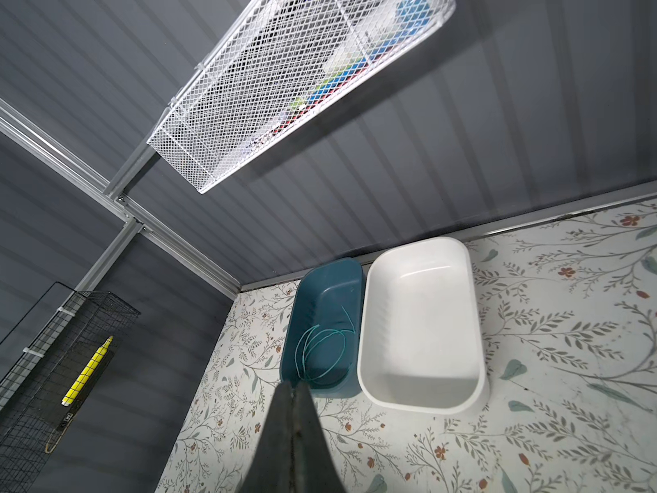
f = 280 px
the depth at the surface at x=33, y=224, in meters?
0.551
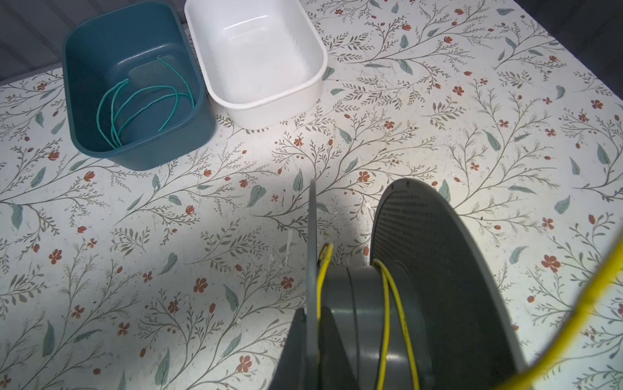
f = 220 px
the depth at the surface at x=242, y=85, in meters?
0.358
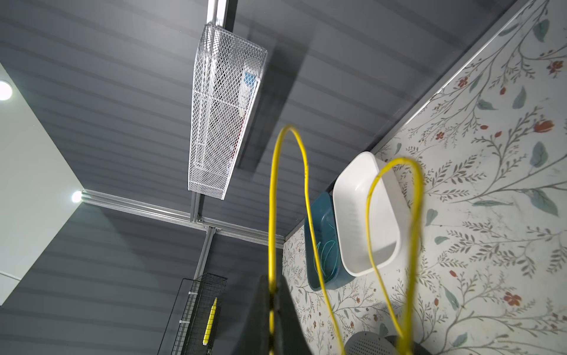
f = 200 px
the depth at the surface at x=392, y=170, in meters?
0.447
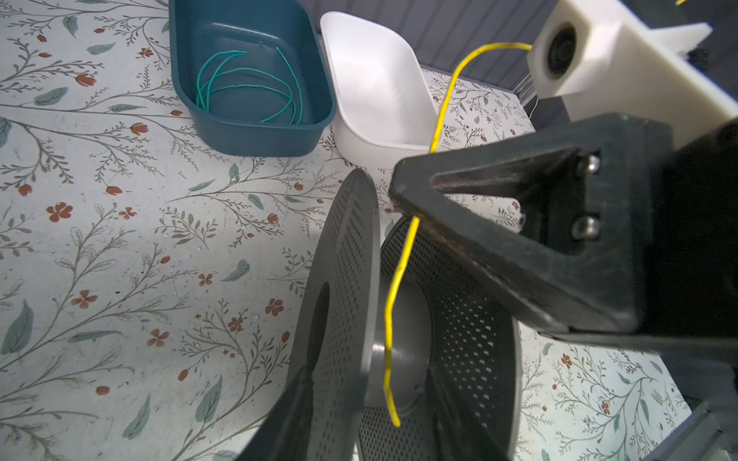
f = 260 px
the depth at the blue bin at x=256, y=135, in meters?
0.275
